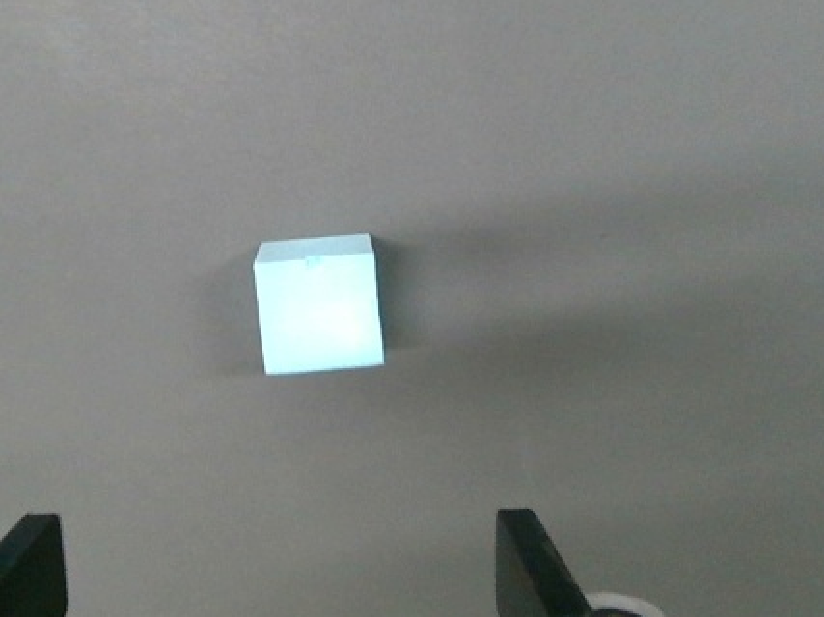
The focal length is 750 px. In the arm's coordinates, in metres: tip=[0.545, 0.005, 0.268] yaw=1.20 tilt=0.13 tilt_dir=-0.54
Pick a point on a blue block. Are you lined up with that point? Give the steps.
Blue block: at (317, 297)
Going straight down, the gripper lands at: (318, 313)
Error right in the image ≈ -0.001 m
Error up in the image ≈ 0.007 m
Image right, in the arm's axes = (cos(yaw), sin(yaw)) = (cos(1.20), sin(1.20)) = (0.362, 0.932)
Image up, in the arm's axes = (-sin(yaw), cos(yaw)) = (-0.932, 0.362)
Move = error right * image right + error up * image up = -0.001 * (0.362, 0.932) + 0.007 * (-0.932, 0.362) = (-0.007, 0.002) m
Goal = tip + move = (0.545, 0.005) + (-0.007, 0.002) = (0.538, 0.007) m
Distance to move = sqrt((-0.007)^2 + 0.002^2) = 0.007 m
Lined up (within 0.02 m)? 0.007 < 0.02, so yes
